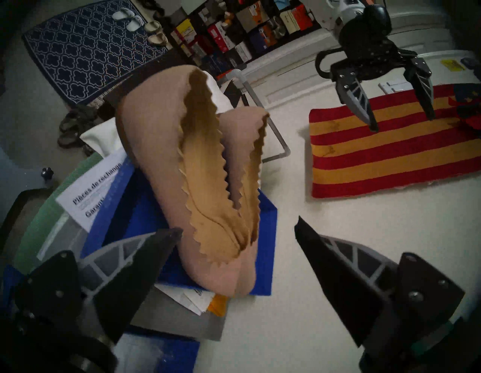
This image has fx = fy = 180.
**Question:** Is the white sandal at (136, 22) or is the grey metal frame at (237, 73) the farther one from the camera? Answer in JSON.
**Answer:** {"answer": "white sandal"}

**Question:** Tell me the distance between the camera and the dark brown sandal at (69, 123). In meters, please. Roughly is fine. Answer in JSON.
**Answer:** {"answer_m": 0.85}

